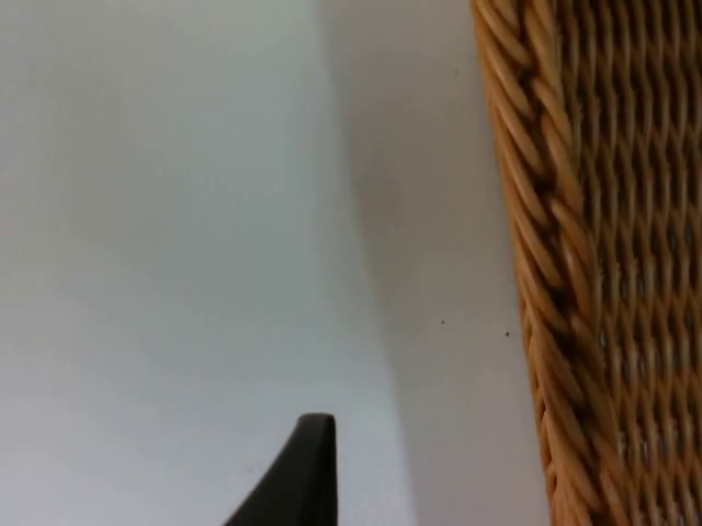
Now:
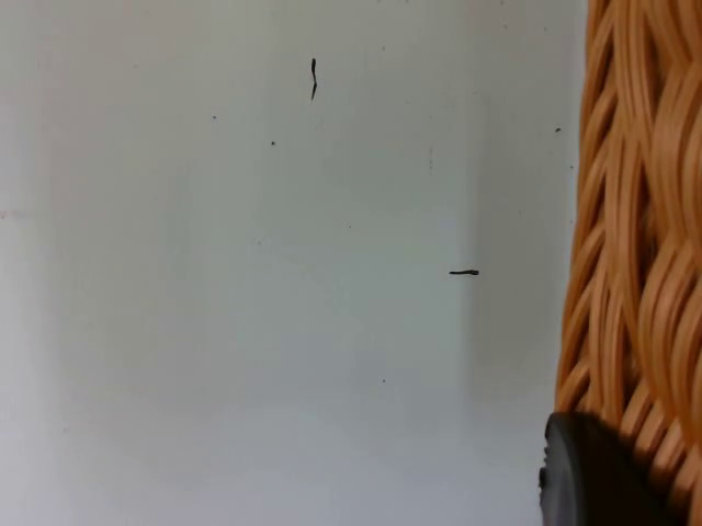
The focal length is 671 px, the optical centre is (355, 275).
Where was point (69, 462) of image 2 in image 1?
out of view
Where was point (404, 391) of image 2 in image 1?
out of view
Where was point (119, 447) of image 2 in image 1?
out of view
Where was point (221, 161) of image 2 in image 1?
[456, 365]
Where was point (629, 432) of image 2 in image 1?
moved
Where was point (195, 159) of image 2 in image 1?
[429, 368]
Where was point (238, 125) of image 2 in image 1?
[469, 323]
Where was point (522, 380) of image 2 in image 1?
out of view
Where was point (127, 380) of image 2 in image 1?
out of view
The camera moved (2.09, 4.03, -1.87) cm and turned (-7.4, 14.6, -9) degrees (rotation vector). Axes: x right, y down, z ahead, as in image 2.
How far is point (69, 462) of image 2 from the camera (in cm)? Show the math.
Match in image 1: out of view, so can't triangulate
Depth by eye ~ 23.5 cm
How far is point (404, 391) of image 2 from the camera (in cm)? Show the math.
Match in image 1: out of view, so can't triangulate
Depth by eye ~ 28.0 cm
